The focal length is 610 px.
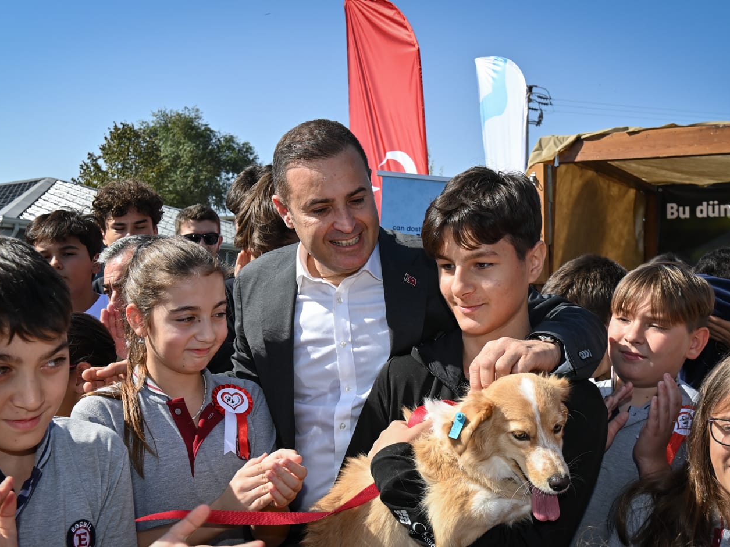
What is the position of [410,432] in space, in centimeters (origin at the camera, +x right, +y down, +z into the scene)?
(20, 71, 275)

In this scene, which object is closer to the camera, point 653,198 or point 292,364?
point 292,364

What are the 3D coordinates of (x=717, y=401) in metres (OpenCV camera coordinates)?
(1.58, 0.57, 2.78)

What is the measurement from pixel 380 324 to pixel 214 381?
94 centimetres

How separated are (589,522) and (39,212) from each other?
19817 millimetres

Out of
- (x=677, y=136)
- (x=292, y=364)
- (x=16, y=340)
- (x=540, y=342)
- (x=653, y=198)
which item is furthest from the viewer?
(x=653, y=198)

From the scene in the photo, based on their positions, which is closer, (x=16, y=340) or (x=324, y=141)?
(x=16, y=340)

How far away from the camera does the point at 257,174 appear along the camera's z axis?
251 inches

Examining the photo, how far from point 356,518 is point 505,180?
5.73ft

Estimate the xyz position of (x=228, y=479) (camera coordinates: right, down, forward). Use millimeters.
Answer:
(-636, 964, 2857)

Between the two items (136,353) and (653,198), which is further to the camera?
(653,198)

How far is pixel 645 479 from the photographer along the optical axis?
2.88m

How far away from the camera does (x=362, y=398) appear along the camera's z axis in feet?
10.7

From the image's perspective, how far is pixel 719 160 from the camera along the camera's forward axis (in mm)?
8717

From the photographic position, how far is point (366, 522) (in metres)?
2.75

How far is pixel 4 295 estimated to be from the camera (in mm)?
2130

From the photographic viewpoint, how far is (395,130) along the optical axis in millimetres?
10651

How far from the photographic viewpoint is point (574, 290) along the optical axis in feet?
16.2

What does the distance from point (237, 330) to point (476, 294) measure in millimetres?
1524

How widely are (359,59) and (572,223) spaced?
4872 millimetres

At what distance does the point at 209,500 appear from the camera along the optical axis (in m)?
2.80

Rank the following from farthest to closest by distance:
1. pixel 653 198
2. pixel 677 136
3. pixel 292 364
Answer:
pixel 653 198
pixel 677 136
pixel 292 364

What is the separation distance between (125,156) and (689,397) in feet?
134
